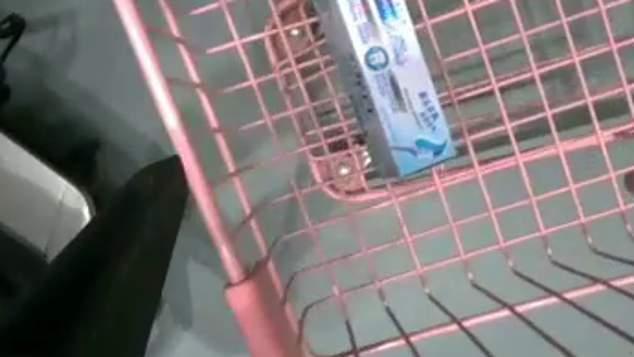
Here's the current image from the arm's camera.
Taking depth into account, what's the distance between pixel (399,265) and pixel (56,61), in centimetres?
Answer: 62.1
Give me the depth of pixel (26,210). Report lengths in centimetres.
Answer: 74.3
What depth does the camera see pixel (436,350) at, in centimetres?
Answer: 93.5
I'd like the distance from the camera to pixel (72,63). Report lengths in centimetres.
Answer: 97.0
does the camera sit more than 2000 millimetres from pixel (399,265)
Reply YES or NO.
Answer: NO
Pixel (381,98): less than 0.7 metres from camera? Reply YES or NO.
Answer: YES
